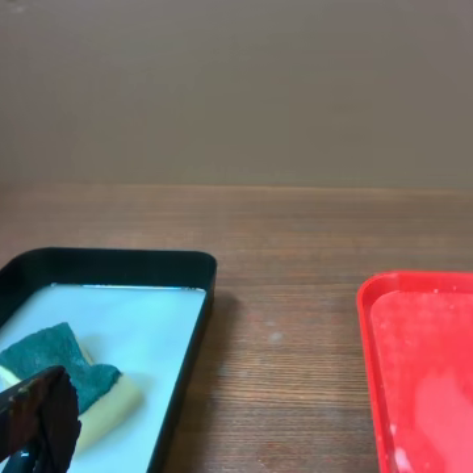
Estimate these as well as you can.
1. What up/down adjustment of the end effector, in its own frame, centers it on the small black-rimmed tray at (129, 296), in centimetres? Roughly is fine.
15 down
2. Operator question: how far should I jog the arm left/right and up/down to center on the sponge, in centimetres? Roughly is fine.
11 left, then 13 down
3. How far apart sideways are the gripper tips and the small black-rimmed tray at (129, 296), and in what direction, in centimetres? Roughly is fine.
15 left
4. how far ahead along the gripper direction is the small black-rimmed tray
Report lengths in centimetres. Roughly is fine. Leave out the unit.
26
